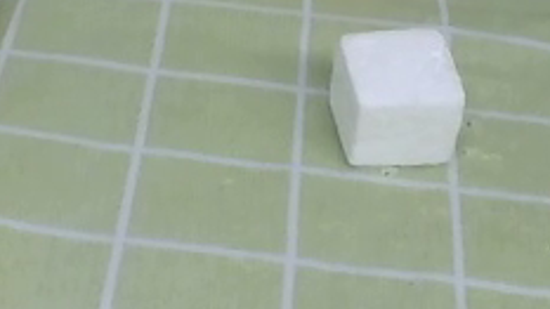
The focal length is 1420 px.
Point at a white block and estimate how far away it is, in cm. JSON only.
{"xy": [393, 95], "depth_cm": 41.6}
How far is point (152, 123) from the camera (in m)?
0.434
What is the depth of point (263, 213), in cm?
40.8
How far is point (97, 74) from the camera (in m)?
0.450
